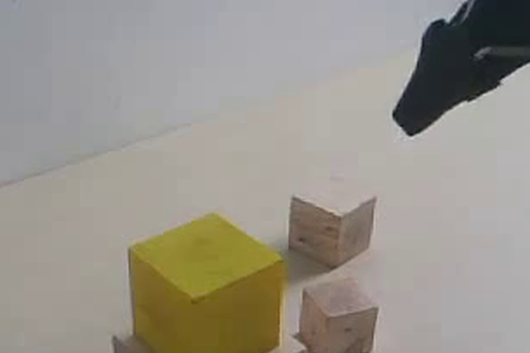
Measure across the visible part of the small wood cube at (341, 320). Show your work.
Physical size: about 5.1 cm
Edges: (301, 320), (376, 320)
Size in the image = 376 - 301 = 75 px
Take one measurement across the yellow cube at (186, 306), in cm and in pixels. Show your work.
Physical size: about 9.1 cm
Edges: (134, 328), (284, 268)
Size in the image = sqrt((284 - 134)^2 + (328 - 268)^2) = 162 px
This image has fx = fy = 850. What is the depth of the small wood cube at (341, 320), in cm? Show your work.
Distance from the camera = focal length * physical size / size in the image = 850 * 5.1 / 75 = 57.8 cm
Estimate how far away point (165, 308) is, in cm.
44.1
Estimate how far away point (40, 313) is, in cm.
63.1
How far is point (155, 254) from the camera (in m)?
0.447
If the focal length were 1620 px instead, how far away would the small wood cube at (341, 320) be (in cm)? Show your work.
Distance from the camera = focal length * physical size / size in the image = 1620 * 5.1 / 75 = 110.2 cm
